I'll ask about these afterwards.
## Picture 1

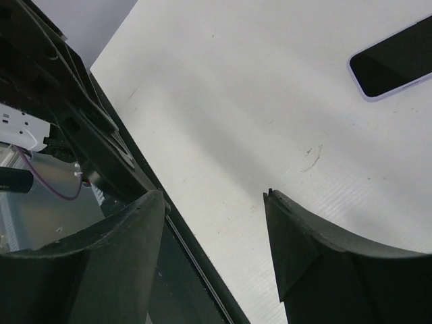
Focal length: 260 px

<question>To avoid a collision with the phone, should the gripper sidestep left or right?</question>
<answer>left</answer>
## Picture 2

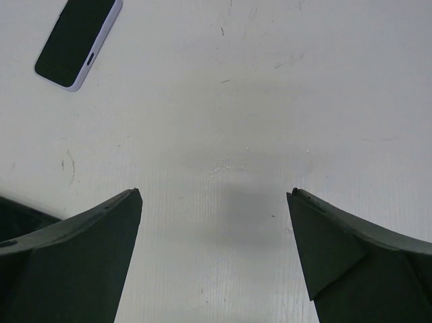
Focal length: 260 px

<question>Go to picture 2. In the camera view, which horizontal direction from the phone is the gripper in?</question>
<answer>right</answer>
